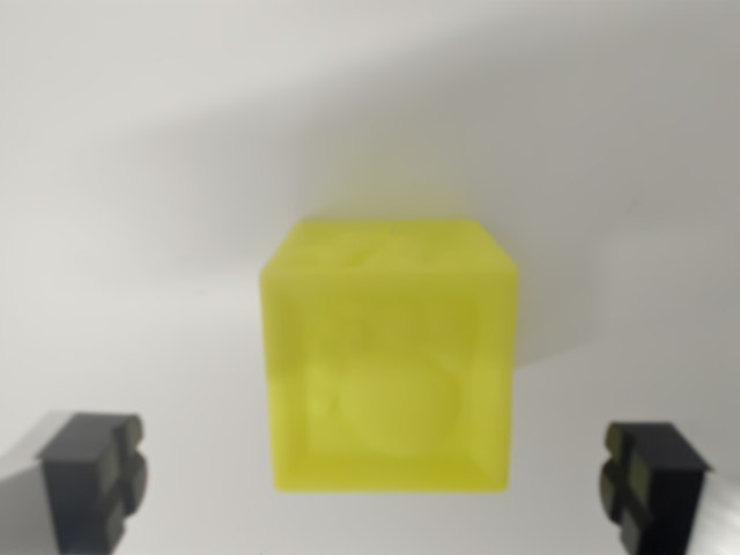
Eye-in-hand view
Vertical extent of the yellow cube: 0.053 m.
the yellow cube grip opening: 0.054 m.
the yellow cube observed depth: 0.128 m.
